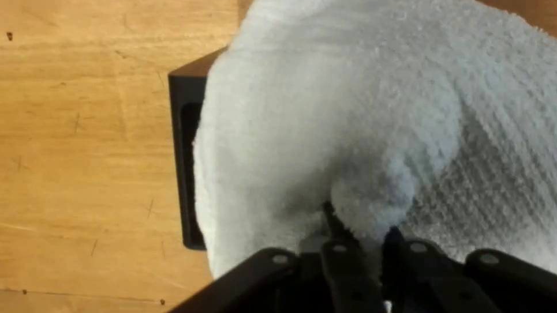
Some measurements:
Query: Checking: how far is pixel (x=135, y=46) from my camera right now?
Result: 30.0 centimetres.
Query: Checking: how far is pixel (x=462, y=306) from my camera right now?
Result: 9.2 centimetres.
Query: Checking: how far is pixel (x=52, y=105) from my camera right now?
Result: 32.4 centimetres.
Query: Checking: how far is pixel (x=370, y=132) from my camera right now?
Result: 13.7 centimetres.
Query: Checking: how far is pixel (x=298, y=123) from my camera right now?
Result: 14.6 centimetres.
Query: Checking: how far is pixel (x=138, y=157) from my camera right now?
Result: 33.0 centimetres.
